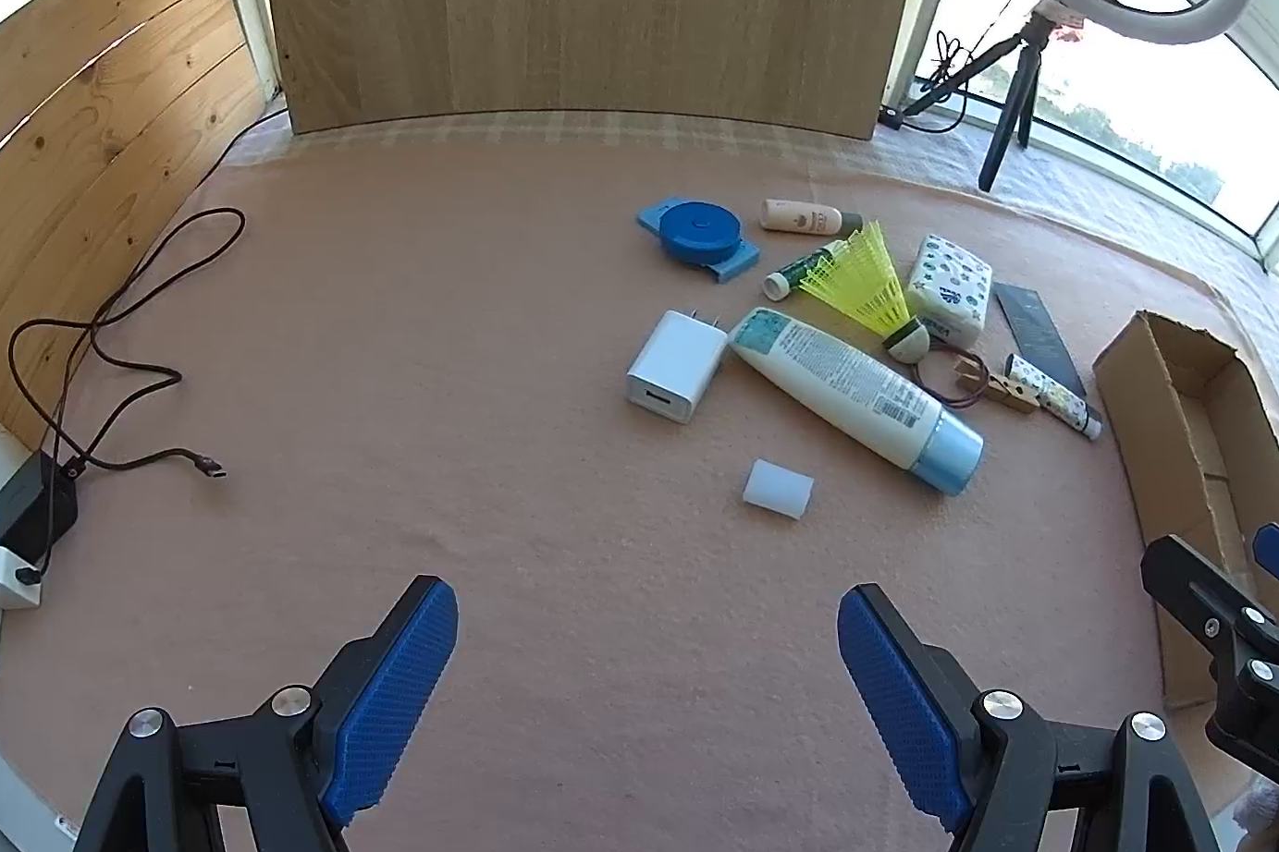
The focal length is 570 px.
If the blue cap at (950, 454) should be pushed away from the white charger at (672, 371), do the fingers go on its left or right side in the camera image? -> Left.
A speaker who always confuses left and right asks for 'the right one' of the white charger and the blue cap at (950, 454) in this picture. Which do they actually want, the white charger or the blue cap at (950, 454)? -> The white charger.
